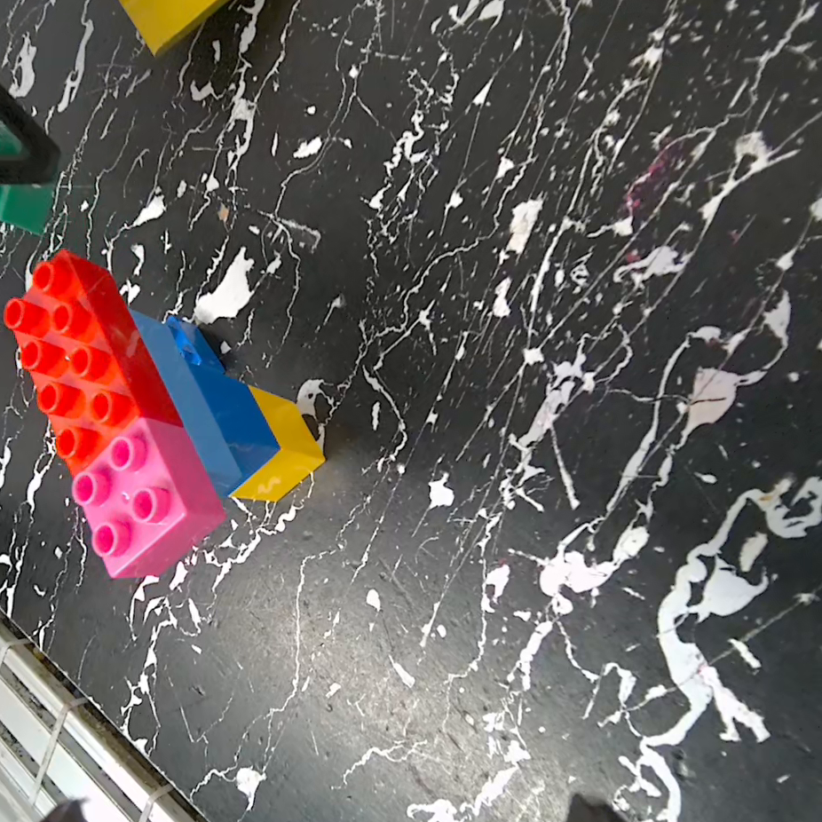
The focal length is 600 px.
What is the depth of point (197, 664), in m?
0.300
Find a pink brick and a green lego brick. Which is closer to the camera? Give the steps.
Pink brick: at (147, 498), depth ≈ 16.7 cm
Green lego brick: at (17, 206), depth ≈ 24.4 cm
Compare the depths: 16.7 < 24.4
Closer to the camera: pink brick
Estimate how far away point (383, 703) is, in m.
0.254
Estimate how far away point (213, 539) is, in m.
0.300
